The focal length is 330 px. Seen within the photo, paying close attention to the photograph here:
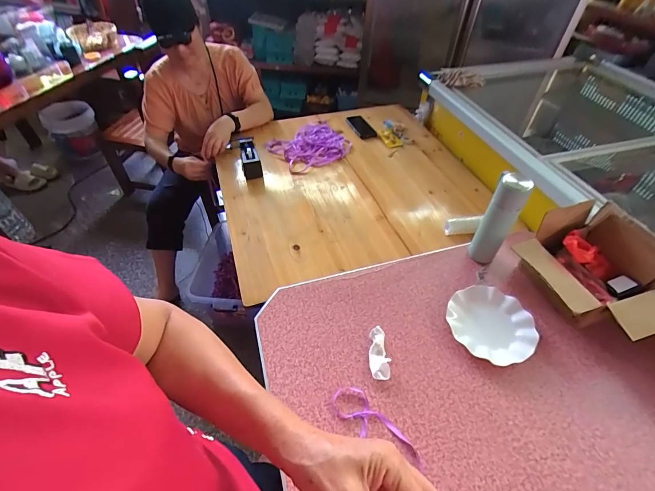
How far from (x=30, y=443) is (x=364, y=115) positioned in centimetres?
132.1

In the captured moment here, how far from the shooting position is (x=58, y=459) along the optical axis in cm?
17.2

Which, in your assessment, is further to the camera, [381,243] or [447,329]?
[381,243]

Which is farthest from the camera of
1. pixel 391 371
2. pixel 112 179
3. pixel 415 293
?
pixel 112 179

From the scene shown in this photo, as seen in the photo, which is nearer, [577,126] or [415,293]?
[415,293]

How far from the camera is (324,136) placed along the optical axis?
1.227 m

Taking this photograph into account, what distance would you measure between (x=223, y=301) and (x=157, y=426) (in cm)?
117.5

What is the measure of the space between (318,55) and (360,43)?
280 mm

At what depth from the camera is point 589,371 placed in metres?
0.670

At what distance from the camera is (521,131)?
1.895 metres

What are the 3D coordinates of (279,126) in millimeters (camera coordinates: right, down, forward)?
(-198, -493, 1385)

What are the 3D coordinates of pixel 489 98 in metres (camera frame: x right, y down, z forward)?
(0.713, -0.647, 1.471)

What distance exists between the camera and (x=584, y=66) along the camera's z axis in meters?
1.660

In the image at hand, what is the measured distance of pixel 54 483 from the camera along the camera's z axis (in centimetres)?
16.6

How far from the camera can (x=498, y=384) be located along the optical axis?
2.147 ft

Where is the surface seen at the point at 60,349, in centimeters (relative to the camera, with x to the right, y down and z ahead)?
(-16.1, 6.3, 20.1)

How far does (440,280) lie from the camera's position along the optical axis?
2.689 feet

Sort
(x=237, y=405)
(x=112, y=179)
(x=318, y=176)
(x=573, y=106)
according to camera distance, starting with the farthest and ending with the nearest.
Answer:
1. (x=112, y=179)
2. (x=573, y=106)
3. (x=318, y=176)
4. (x=237, y=405)

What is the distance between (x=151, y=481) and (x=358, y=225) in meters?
0.848

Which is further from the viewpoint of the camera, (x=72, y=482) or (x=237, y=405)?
(x=237, y=405)

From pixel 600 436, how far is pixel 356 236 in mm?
673

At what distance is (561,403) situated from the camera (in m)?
0.628

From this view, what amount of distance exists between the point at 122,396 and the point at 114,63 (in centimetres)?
254.1
